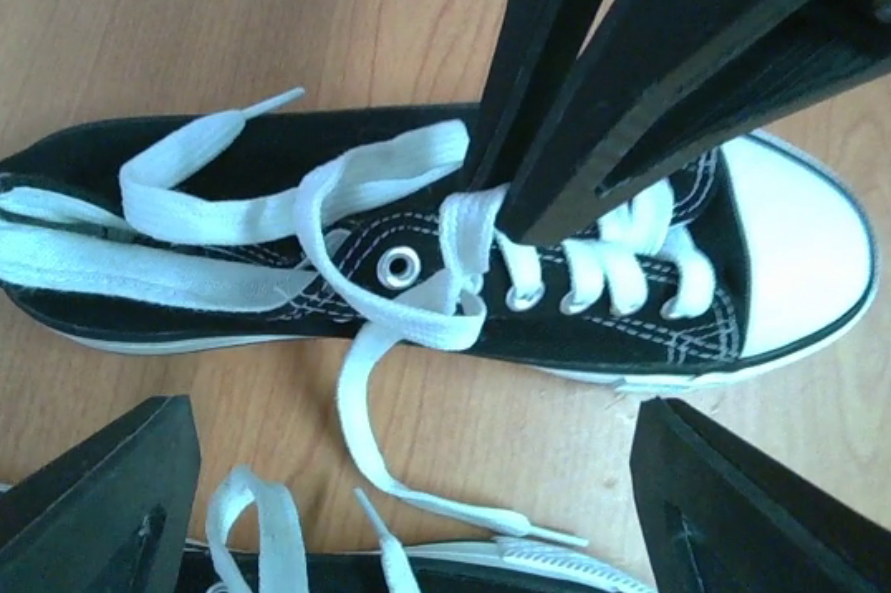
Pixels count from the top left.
(1) If the shoe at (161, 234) got shoved toward the metal eyelet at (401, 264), would it move to the right from the camera's view?
A. no
B. yes
Solution: B. yes
(2) After a quarter turn clockwise, is the shoe below or above the toe cap at (809, 239)?
A. below
B. above
Solution: B. above
(3) Measuring the toe cap at (809, 239)'s sideways offset from the gripper along the camera's left-to-right axis, is it negative or positive?
A. negative
B. positive
Solution: B. positive
